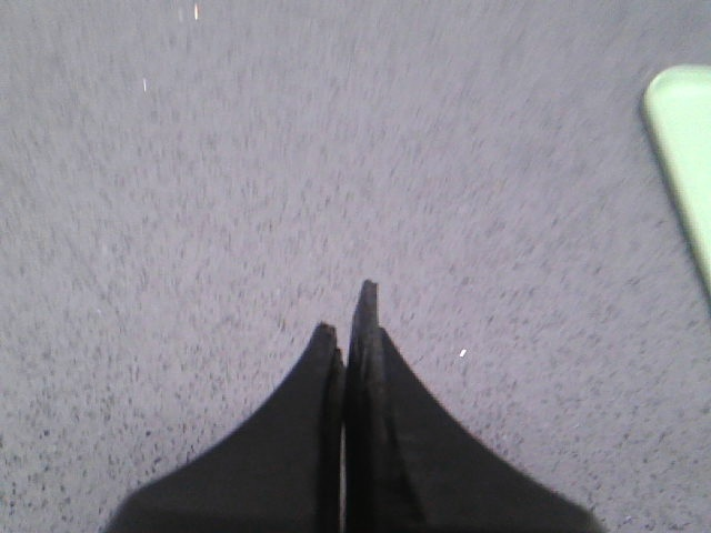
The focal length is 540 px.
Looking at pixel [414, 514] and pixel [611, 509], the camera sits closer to pixel [414, 514].
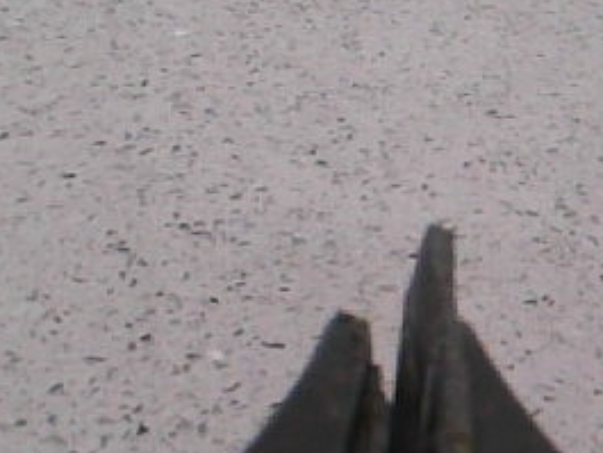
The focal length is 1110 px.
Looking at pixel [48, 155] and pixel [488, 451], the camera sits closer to pixel [488, 451].
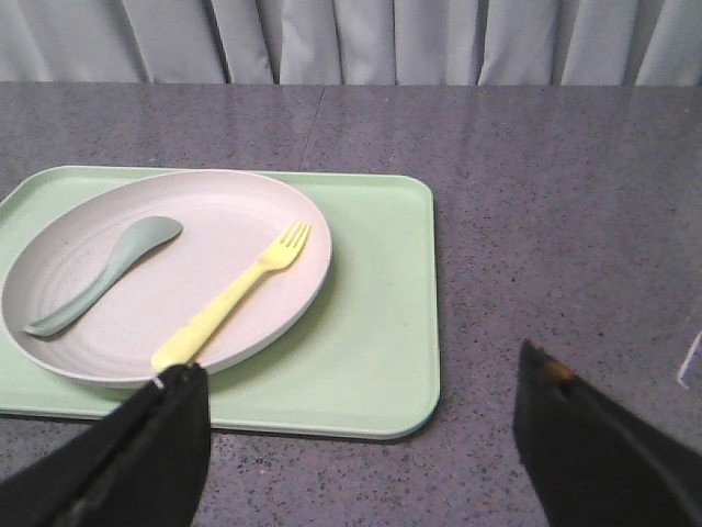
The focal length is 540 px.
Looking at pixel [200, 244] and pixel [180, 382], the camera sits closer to pixel [180, 382].
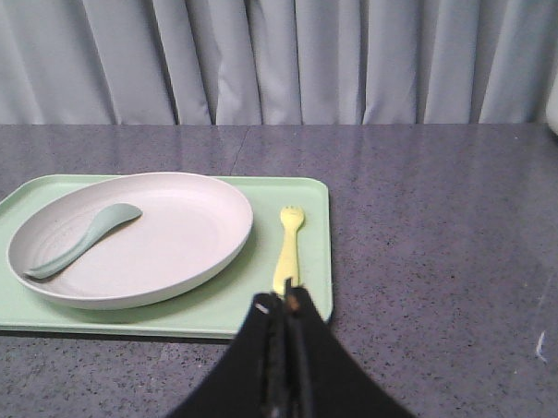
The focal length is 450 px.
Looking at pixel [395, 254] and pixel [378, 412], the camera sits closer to pixel [378, 412].
